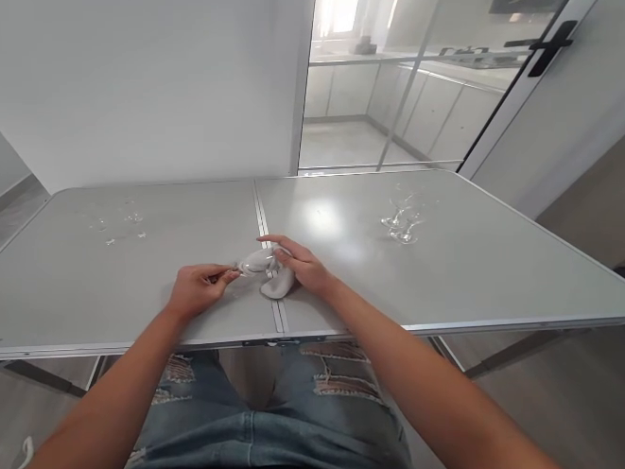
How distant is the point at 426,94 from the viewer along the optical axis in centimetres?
214.6

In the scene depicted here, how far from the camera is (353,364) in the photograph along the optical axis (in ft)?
1.811

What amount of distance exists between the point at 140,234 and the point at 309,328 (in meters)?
0.441

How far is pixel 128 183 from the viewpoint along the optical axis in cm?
64.3

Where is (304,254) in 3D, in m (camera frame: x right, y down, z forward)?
(-0.015, 0.043, 0.506)

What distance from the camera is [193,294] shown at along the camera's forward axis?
0.442 metres

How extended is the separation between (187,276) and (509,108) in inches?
50.27

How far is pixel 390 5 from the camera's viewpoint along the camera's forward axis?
232.0cm

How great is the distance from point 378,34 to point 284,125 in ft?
8.503

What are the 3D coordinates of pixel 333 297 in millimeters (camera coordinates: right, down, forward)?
(28, 128, 491)

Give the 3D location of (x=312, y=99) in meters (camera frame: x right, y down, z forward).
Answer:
(0.007, -1.740, 2.766)

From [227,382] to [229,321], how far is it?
18.3 centimetres

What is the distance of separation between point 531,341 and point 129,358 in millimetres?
835

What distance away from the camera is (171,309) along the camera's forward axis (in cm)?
42.7

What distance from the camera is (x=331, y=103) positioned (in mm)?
2837

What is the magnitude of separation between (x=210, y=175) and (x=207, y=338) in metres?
0.431

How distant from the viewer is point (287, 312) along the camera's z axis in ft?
1.705

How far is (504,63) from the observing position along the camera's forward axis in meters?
1.983
